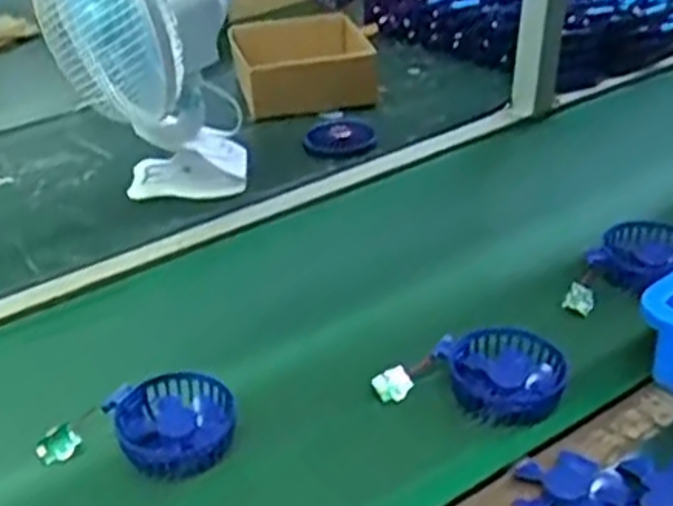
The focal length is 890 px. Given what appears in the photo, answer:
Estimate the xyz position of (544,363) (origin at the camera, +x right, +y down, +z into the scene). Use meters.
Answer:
(0.168, 0.089, 0.734)

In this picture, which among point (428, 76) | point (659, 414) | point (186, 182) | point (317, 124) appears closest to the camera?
point (659, 414)

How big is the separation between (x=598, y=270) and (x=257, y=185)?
40.9 cm

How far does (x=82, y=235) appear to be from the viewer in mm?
962

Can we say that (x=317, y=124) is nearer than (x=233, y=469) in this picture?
No

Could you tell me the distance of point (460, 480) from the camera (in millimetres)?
728

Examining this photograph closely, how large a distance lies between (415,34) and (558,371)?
86.3 centimetres

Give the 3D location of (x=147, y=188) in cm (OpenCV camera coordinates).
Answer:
(-21.8, -7.4, 102.1)

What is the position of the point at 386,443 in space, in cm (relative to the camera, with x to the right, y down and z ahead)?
(4.0, 15.3, 72.1)

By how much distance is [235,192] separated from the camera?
3.354 ft

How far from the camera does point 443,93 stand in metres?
1.34

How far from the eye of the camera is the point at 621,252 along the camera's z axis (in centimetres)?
90.5

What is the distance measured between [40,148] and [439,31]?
66.0cm

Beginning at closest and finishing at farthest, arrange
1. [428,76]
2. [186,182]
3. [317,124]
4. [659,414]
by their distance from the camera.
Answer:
[659,414] < [186,182] < [317,124] < [428,76]

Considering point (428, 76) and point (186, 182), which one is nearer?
point (186, 182)

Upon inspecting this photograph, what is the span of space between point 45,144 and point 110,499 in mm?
603

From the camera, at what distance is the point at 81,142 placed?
116.6 centimetres

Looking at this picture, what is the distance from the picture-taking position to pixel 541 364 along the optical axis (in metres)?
0.73

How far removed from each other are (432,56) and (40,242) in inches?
28.70

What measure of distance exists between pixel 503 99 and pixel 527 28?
0.332ft

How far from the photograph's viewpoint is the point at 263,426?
729 millimetres

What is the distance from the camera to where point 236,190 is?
1.02 m

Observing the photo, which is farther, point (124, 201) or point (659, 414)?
point (124, 201)
